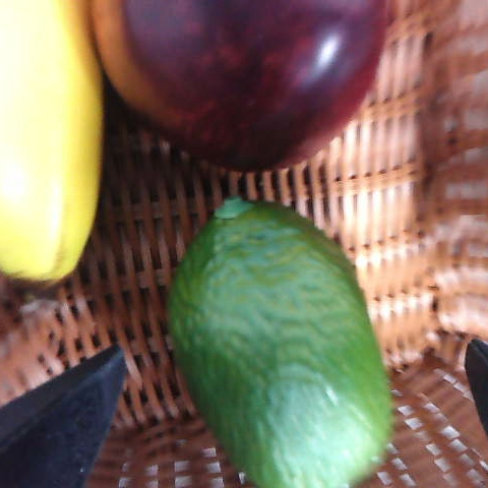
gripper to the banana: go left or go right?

left

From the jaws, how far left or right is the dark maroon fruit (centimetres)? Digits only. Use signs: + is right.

-1.1

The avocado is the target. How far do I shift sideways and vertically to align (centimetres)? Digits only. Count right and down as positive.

[-0.5, -1.3]

